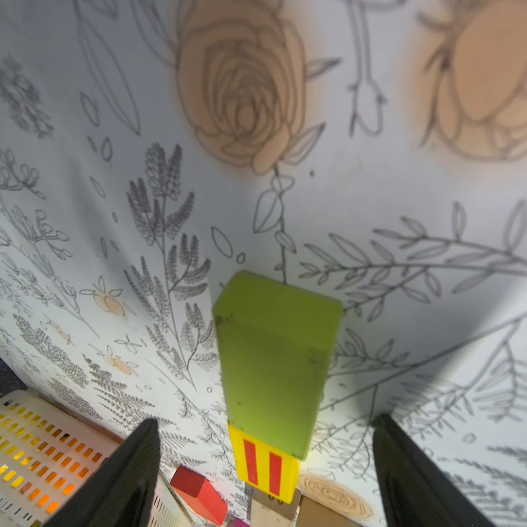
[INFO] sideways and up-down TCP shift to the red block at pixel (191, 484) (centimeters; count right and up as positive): [-6.2, -17.2]
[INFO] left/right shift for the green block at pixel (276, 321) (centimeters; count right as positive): 0.2
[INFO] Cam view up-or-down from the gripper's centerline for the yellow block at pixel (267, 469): down
